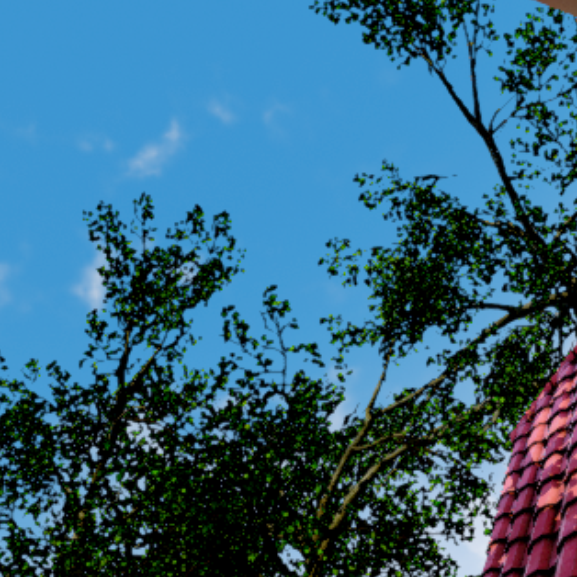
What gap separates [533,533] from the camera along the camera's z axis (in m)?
4.90

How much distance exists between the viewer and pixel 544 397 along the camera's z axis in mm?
7704

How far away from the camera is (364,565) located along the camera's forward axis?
60.3 feet

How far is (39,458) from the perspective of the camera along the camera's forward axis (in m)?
15.8

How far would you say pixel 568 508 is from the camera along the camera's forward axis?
4508 millimetres

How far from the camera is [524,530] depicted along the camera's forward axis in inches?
214

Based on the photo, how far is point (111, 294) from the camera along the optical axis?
55.4 feet
